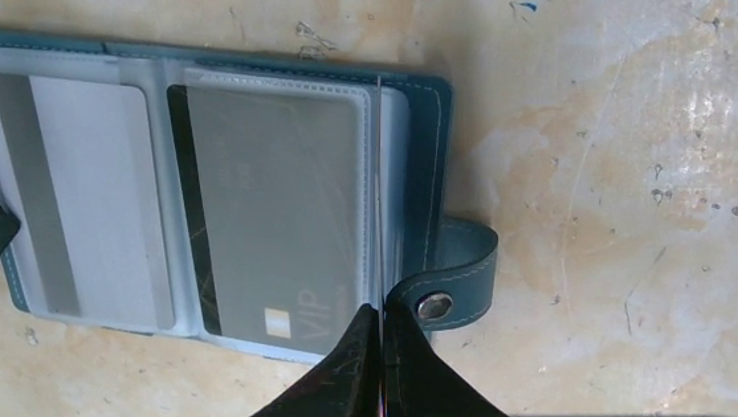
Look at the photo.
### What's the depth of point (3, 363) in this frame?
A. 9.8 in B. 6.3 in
A

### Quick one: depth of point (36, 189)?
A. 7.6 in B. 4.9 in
A

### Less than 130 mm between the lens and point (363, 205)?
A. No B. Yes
A

